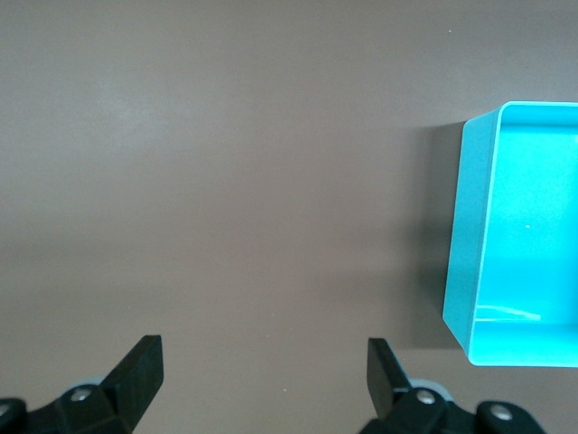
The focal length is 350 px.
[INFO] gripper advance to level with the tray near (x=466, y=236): 30.1 centimeters
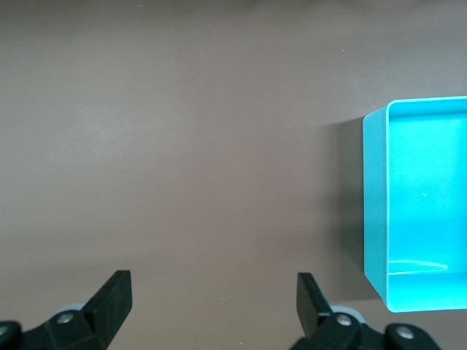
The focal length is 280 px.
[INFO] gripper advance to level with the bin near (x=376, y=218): 29.2 centimeters
